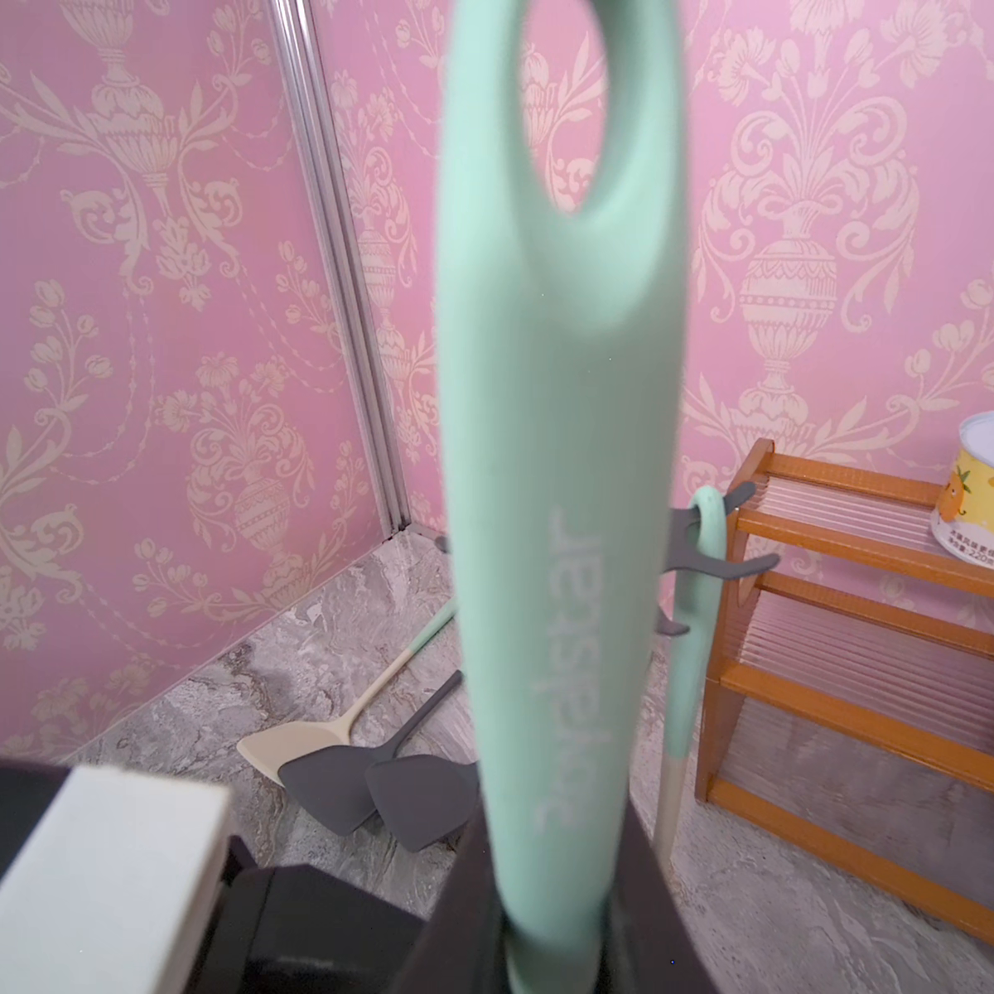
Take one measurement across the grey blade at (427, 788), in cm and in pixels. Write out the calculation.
True size ~ 8.1 cm
Edge pixels: (412, 755), (448, 834)
Size in the image = sqrt((448 - 412)**2 + (834 - 755)**2) = 87 px
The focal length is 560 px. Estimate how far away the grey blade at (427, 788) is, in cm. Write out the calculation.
Depth = focal length * true size / size in the image = 560 * 8.1 / 87 = 52.1 cm
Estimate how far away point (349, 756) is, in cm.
55.5
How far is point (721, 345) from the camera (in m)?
0.543
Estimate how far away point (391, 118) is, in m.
0.664
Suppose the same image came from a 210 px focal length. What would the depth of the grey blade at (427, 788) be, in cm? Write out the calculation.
Depth = focal length * true size / size in the image = 210 * 8.1 / 87 = 19.6 cm
